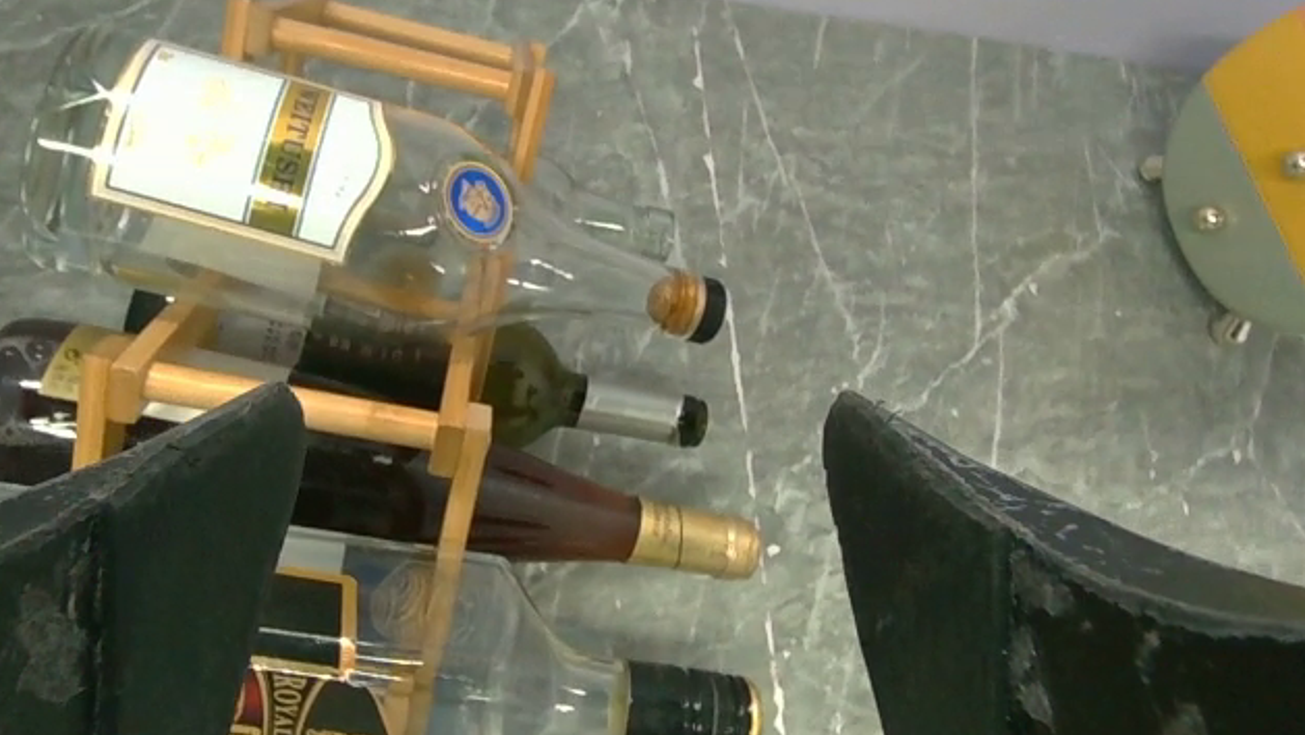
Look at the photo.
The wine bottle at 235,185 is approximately 6.8 centimeters in width.
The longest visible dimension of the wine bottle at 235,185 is 24.9 centimeters.
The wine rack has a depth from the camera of 35.2 centimeters.
